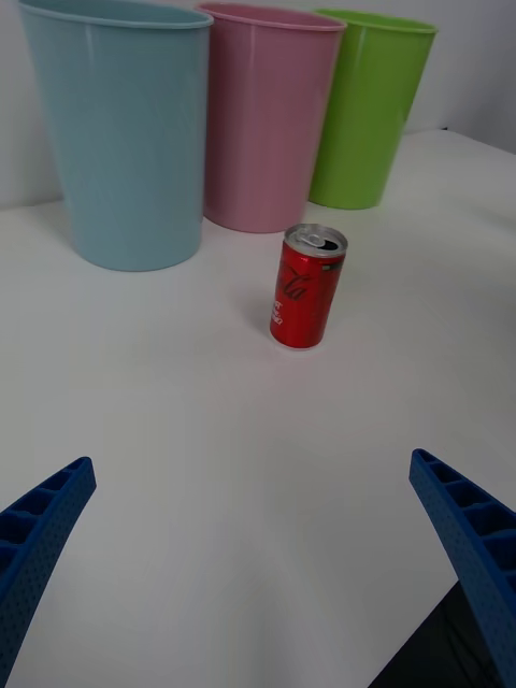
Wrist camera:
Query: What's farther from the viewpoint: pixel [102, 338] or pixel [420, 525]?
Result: pixel [102, 338]
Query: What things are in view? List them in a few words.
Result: Three bins, a drink can, gripper fingers, white table
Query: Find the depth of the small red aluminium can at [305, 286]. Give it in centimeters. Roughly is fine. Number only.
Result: 34
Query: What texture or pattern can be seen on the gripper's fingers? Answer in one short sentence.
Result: The blue fingers have a ribbed structure with hollow gaps.
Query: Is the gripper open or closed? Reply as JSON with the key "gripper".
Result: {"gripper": "open"}
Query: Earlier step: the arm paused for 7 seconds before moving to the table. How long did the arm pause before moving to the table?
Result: 7 seconds
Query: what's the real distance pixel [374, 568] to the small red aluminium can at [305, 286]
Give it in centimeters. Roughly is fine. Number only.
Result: 21
